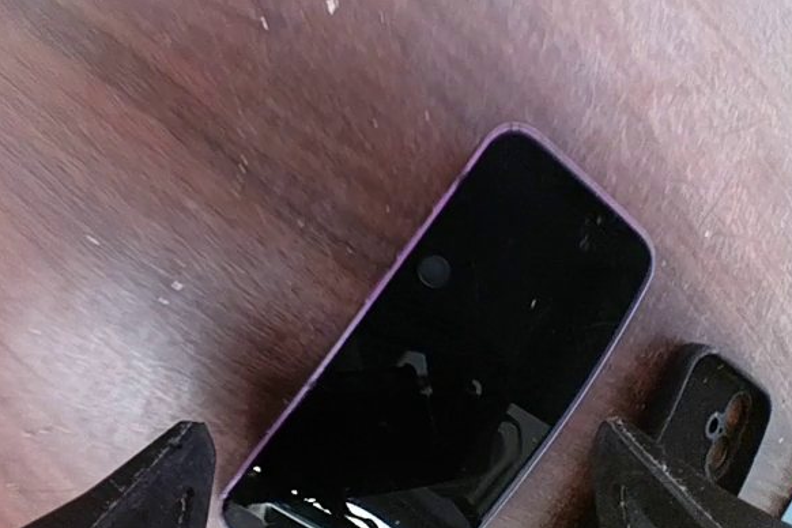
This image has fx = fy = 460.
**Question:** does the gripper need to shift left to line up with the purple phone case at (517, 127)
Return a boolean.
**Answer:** False

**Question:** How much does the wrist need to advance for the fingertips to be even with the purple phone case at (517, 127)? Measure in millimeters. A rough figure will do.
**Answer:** Estimated 75 mm.

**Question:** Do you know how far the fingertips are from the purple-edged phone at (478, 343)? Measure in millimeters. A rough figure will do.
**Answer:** The purple-edged phone at (478, 343) is 45 mm away.

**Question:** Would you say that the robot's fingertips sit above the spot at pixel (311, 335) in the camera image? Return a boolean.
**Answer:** False.

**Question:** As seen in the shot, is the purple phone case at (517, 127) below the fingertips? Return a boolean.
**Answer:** False.

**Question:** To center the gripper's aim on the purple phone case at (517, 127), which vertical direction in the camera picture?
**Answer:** In the picture, up.

